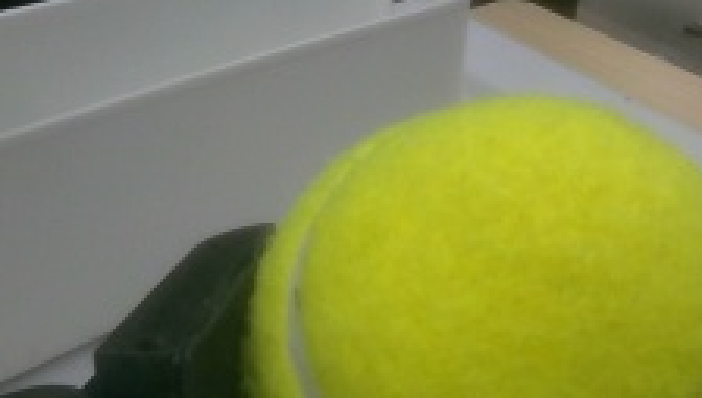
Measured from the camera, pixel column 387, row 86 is 28.1 centimetres away.
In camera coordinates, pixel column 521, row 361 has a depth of 6.0 centimetres.
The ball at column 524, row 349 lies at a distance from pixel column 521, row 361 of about 0.1 centimetres.
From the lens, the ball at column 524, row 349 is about 6.0 centimetres away.
